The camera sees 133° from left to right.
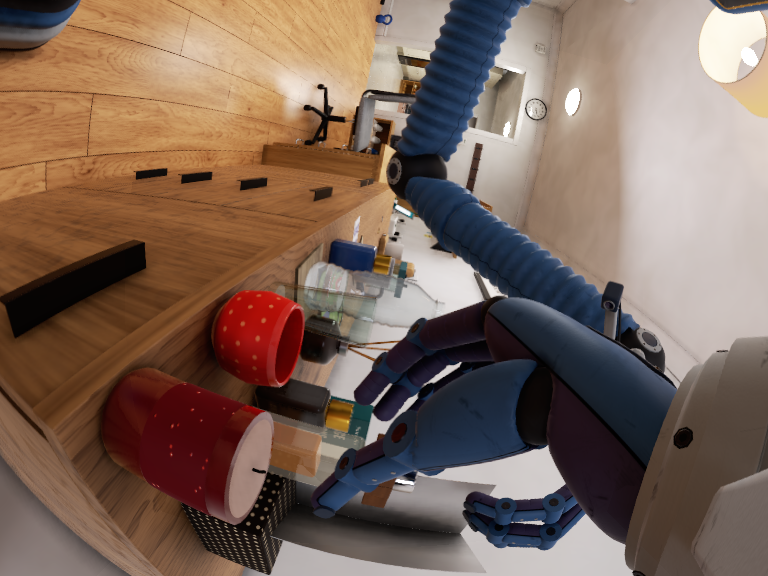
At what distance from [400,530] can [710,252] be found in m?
1.772

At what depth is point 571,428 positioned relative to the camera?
6.1 centimetres

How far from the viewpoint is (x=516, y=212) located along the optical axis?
4.091 metres

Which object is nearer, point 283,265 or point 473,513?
point 473,513

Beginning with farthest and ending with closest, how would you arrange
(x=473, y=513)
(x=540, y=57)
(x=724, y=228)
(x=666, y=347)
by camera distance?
1. (x=540, y=57)
2. (x=666, y=347)
3. (x=724, y=228)
4. (x=473, y=513)

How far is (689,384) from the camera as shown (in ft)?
0.148

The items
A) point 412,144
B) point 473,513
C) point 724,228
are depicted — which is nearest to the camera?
point 473,513

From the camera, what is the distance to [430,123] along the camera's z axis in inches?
19.35

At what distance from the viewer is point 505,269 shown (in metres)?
0.405

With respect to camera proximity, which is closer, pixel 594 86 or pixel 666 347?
pixel 666 347

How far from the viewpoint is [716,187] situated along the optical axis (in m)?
0.976

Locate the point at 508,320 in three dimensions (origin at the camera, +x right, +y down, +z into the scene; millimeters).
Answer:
(43, 11, 107)

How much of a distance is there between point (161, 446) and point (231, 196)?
610mm

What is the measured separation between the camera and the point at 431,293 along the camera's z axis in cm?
147.1

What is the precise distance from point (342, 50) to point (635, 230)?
2.888 metres

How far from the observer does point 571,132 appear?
281.4cm

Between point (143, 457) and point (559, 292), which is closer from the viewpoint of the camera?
point (143, 457)

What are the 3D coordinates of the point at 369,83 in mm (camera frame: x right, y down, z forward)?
(-200, -2823, 3959)

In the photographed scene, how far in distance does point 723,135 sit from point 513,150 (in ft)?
10.188

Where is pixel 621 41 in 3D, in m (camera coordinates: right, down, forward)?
(2.015, -2.092, 1.720)

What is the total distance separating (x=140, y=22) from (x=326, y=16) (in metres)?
1.866

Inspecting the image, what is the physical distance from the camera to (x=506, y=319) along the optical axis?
4.28 inches

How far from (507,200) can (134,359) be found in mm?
4458
